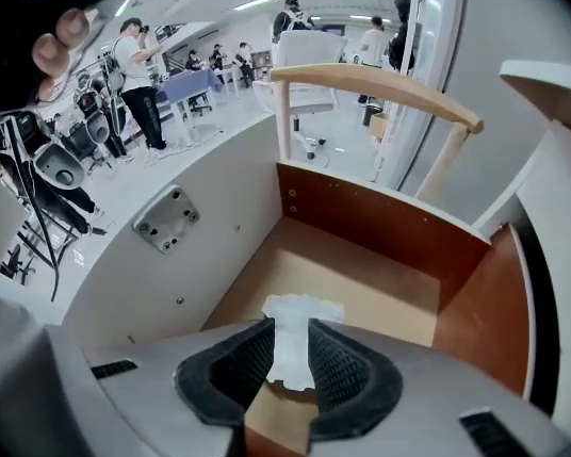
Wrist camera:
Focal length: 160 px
How far is pixel (163, 314) from me, looking through this camera?
Answer: 0.115 m.
Estimate the depth separation of pixel (181, 160) relative to pixel (344, 293).
Answer: 1.276 m.
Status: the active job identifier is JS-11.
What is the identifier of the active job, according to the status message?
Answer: The active job identifier is JS-11.
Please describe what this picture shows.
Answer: A gripper with two dark, textured fingers is positioned over a pale, irregularly shaped item inside an open wooden compartment with white outer panels, while several people stand or sit in a bright room in the background.
how far away is pixel (436, 280) from the camera in this shot
Answer: 0.173 m.
Which is farther from the spot the photo was taken from, the open brown wooden desk drawer seen at (375, 277) or pixel (196, 114)?
Answer: Pixel (196, 114).
